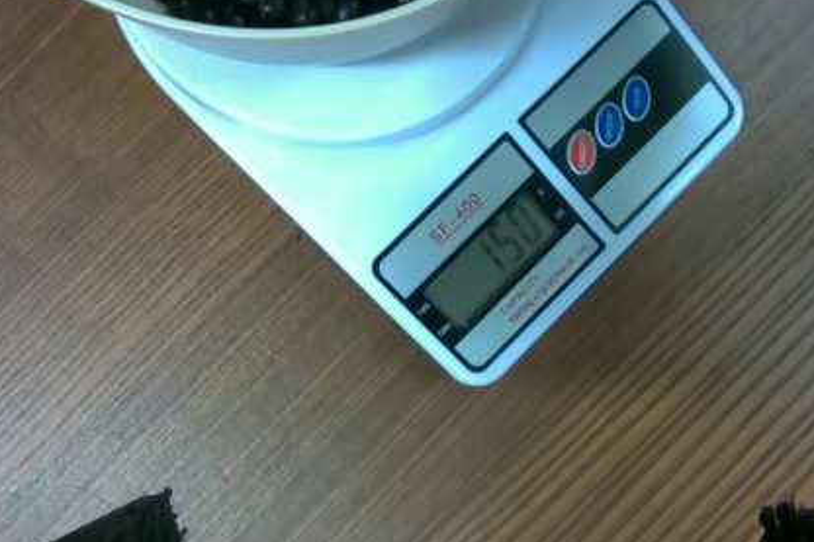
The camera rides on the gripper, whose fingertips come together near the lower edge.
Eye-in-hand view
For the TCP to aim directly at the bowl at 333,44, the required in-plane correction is 3.4 centimetres left and 6.3 centimetres up.
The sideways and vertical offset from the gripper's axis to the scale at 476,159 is 0.4 centimetres left and 2.2 centimetres up.
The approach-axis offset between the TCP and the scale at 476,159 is 15.1 centimetres.
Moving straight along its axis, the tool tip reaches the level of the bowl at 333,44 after 8.3 centimetres.
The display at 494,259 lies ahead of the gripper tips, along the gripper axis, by 14.1 centimetres.
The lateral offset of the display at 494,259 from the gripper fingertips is 0.2 centimetres right.
